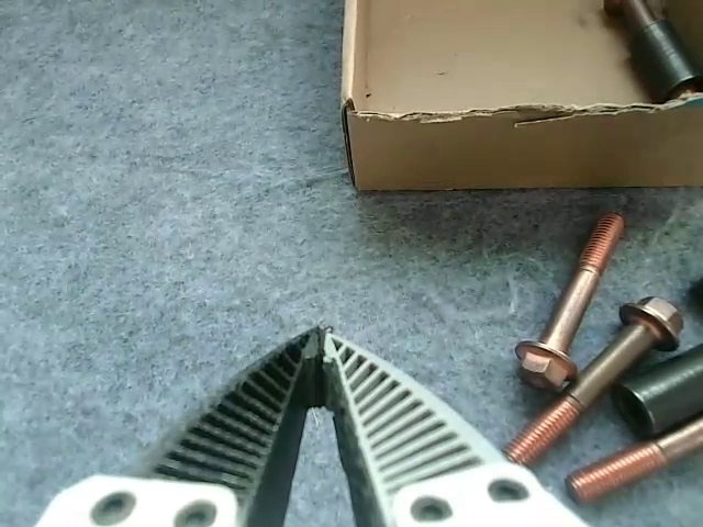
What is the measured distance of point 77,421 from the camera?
179mm

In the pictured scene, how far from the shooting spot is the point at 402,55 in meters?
0.232

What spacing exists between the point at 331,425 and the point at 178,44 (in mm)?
203

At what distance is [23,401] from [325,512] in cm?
11.9

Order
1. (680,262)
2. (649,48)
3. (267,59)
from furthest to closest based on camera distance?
(267,59) > (649,48) > (680,262)

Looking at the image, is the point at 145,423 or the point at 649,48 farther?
the point at 649,48

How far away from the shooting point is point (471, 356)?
175 millimetres

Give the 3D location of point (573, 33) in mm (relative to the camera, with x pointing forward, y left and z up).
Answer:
(228, -102, 105)

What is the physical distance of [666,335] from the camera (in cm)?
15.9

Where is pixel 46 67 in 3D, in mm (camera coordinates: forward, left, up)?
(255, 157, 100)

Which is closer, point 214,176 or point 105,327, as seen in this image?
point 105,327

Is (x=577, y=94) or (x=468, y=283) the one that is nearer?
(x=468, y=283)

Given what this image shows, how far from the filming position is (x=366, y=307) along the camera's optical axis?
18.6 cm

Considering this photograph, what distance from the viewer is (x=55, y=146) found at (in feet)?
0.764

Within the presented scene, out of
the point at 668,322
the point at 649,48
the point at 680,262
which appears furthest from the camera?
the point at 649,48

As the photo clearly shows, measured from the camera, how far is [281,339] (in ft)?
0.603

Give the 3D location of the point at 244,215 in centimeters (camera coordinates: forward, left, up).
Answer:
(20.7, 4.5, 2.0)

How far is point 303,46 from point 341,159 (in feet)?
0.232

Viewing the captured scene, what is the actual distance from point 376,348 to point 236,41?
172 millimetres

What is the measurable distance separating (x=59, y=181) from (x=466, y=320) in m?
0.187

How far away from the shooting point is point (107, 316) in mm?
194

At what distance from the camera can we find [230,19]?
25.7cm

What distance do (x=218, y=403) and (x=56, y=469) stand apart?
0.115 m
